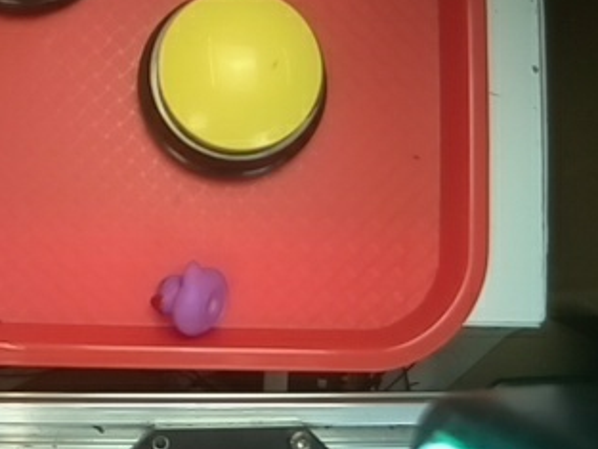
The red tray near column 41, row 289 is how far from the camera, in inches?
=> 10.8 in
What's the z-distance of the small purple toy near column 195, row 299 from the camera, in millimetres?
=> 269 mm
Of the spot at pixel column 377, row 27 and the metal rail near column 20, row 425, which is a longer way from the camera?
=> the spot at pixel column 377, row 27
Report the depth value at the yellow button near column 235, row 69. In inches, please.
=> 10.5 in
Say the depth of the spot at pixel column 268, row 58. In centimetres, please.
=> 27.0 cm
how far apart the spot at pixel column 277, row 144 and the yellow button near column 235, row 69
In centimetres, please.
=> 3.6 cm
